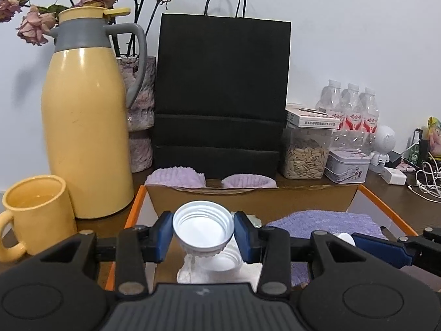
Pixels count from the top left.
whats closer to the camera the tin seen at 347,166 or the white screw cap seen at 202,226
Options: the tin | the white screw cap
the white screw cap
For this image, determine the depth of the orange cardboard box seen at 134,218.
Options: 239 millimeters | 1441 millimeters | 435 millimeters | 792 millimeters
239 millimeters
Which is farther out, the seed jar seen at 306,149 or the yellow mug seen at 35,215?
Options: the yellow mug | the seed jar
the seed jar
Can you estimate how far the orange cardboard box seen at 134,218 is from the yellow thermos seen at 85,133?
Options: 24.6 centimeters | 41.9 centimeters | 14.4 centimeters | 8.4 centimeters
14.4 centimeters
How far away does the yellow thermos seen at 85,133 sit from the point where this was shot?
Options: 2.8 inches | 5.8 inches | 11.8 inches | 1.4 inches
11.8 inches
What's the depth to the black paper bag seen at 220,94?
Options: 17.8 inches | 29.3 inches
17.8 inches
